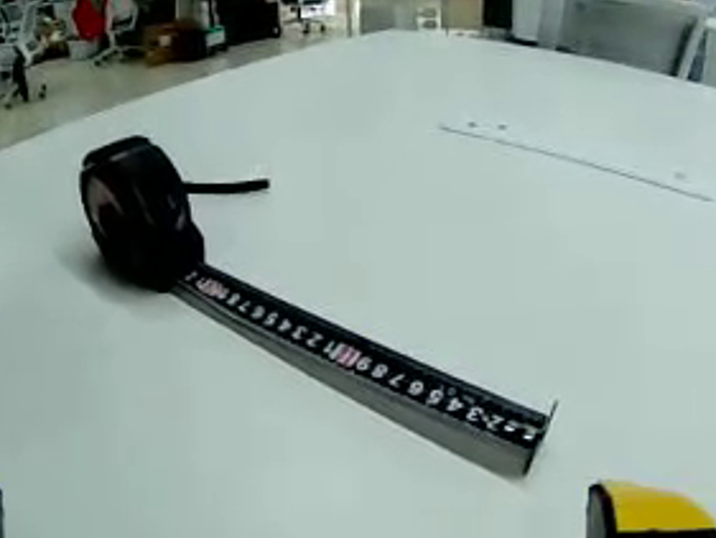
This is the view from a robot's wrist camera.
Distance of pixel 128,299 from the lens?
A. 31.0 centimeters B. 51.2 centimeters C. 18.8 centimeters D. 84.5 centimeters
A
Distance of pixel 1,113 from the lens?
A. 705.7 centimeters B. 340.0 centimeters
B
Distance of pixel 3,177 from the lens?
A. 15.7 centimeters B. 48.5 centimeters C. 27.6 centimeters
B
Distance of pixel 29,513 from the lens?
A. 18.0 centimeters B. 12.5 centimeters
A
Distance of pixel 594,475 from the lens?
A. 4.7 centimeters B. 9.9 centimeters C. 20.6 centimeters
C
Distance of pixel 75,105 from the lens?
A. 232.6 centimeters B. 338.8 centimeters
B
